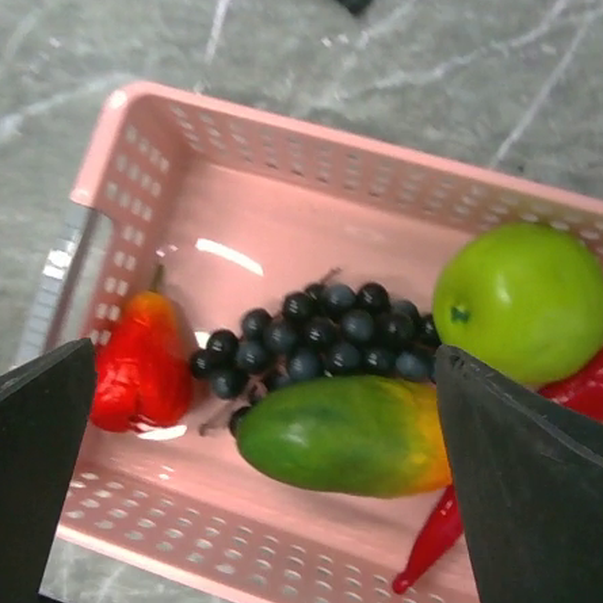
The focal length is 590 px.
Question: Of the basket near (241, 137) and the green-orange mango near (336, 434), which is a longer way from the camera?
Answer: The basket.

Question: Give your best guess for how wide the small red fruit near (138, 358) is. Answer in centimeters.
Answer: 4.1 cm.

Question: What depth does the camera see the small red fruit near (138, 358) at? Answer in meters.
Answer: 0.291 m.

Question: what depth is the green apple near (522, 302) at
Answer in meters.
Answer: 0.256 m.

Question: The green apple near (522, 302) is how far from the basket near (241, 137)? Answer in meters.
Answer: 0.155 m.

